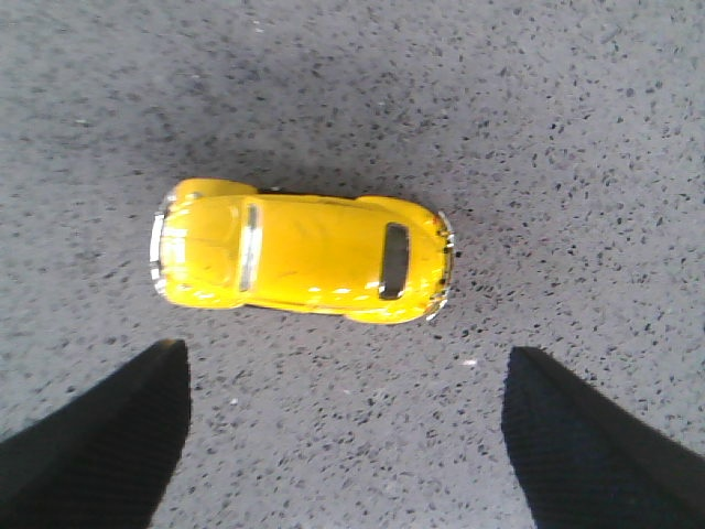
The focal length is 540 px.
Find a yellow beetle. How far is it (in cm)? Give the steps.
Position in the image: (368, 259)
Endpoints: (296, 311), (306, 195)
Apparent span = √((306 − 296)² + (311 − 195)²) = 116 px
Physical span ≈ 4.0 cm
Depth = focal length × physical span ÷ apparent span = 540 × 4.0 ÷ 116 = 18.6 cm
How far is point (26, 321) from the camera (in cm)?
21.8
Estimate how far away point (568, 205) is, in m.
0.21
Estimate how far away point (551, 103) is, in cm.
21.6
